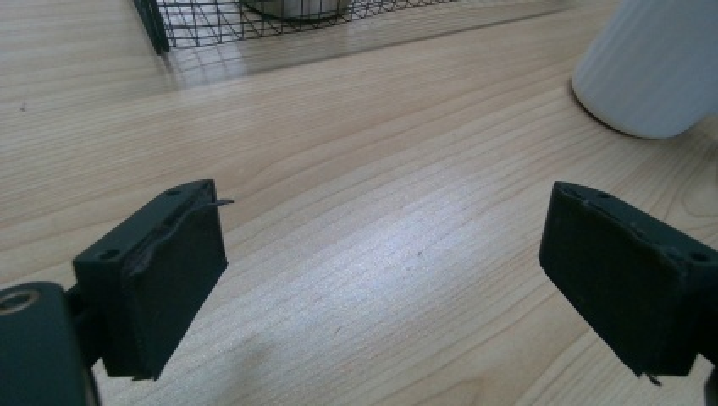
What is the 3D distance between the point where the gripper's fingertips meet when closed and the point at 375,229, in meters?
0.06

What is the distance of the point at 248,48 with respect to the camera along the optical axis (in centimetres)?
23.2

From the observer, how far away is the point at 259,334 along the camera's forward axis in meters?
0.14

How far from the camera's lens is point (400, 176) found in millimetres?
190

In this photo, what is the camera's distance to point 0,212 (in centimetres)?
14.7

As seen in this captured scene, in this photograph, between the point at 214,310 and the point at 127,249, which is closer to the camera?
the point at 127,249

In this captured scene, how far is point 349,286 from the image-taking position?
152mm

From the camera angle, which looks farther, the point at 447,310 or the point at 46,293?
the point at 447,310

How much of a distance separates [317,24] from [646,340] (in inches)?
10.16

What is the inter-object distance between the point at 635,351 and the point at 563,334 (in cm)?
9.5

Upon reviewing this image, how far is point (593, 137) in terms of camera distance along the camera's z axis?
0.24 m

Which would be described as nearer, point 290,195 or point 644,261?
point 644,261

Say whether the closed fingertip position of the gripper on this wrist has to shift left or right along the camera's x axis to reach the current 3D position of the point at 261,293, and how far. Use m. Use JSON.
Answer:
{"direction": "left", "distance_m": 0.048}

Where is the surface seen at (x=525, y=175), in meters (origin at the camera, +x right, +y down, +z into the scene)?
(0.094, -0.016, 0.206)

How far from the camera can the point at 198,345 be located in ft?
0.43

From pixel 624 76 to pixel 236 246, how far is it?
243mm

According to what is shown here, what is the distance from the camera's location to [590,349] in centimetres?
15.2

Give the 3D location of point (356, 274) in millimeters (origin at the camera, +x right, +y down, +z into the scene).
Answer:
(-1, 30, 156)

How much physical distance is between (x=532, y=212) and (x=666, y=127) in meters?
0.12

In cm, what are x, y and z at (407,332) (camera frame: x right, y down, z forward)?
(1.9, 5.1, 14.5)

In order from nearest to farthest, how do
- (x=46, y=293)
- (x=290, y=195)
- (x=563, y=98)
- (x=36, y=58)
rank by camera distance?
(x=46, y=293) → (x=290, y=195) → (x=36, y=58) → (x=563, y=98)

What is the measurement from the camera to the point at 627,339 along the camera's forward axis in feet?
0.23

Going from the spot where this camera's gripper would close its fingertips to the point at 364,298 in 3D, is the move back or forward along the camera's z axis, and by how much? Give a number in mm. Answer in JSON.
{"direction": "forward", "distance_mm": 39}

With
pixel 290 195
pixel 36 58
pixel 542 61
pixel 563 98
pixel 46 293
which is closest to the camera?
pixel 46 293

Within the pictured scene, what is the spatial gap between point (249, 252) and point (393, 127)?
108 mm

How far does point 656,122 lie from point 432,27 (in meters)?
0.16

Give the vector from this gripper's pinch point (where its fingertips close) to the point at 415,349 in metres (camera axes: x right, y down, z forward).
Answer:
(0.012, 0.055, 0.030)
